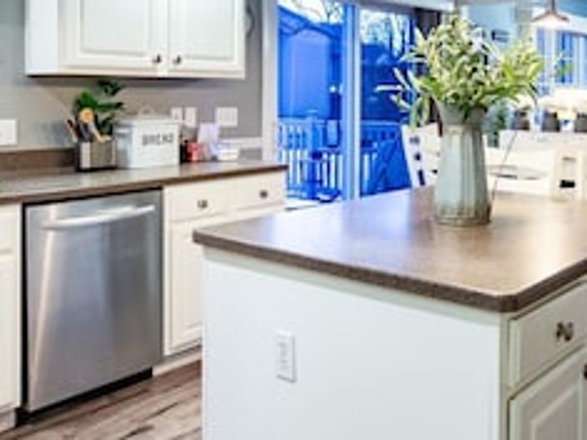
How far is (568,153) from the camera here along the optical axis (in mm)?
3912

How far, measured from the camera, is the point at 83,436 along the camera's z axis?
3.07 metres

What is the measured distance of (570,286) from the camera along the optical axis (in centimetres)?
177

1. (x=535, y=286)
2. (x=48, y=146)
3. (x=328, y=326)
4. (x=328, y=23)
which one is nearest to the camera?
(x=535, y=286)

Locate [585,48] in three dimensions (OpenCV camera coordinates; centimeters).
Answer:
(360, -209, 870)

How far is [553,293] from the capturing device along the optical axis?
66.3 inches

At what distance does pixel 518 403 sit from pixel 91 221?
2024 millimetres

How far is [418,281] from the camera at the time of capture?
1.63 meters

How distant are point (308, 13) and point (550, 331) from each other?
3.67m

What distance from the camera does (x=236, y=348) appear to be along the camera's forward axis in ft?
6.89

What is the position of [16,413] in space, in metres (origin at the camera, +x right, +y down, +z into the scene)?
(-1.04, 0.72, 3.15)

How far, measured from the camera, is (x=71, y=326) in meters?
3.16

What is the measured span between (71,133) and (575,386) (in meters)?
2.67

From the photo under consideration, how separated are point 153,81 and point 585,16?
637 cm

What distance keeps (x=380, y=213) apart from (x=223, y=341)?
2.21 feet

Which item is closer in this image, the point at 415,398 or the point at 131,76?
the point at 415,398

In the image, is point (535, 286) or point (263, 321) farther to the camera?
point (263, 321)

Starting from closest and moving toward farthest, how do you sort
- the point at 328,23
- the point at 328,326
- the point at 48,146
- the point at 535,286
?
the point at 535,286 → the point at 328,326 → the point at 48,146 → the point at 328,23

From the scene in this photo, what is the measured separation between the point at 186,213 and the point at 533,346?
84.0 inches

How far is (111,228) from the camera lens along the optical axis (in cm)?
319

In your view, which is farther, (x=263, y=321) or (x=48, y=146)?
(x=48, y=146)

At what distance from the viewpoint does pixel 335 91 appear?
17.3 ft

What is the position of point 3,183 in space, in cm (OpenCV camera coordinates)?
(-117, -17, 325)
